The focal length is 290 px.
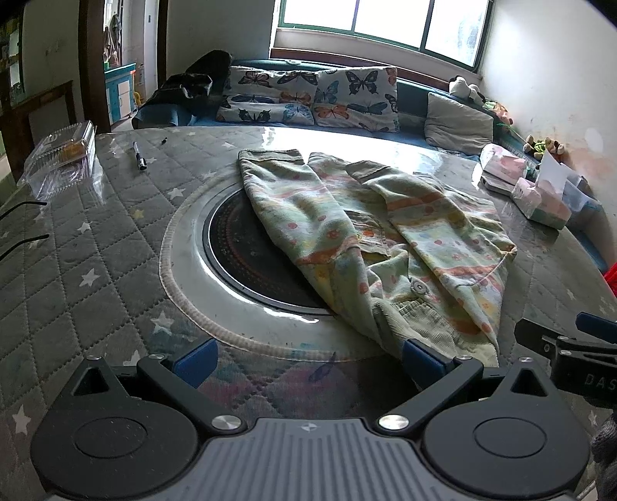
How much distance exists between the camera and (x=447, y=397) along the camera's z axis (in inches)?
2.69

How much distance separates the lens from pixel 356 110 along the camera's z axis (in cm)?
165.4

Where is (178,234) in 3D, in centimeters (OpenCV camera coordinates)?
(-14.1, -3.9, 28.2)

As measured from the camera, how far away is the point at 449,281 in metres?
0.24

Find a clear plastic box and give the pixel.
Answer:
[62, 158]

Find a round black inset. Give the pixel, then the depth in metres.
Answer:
[251, 254], 0.278 metres

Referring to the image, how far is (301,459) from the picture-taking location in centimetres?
4.8

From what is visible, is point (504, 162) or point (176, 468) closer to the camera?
point (176, 468)

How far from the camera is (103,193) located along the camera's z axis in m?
0.32

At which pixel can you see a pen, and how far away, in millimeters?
[139, 157], 383 millimeters

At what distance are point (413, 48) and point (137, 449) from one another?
10.391 ft

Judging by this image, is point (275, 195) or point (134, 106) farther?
point (134, 106)

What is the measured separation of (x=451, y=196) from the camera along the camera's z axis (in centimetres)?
39.9

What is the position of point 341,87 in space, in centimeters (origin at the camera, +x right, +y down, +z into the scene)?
(19.9, -119.4, 158.6)

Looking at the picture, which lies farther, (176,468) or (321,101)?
(321,101)

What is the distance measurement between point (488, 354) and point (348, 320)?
0.394ft

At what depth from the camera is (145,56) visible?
2.66 metres

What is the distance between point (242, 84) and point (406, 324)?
188.7 cm

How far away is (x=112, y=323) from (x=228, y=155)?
0.33 metres

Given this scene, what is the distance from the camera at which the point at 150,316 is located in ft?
0.68
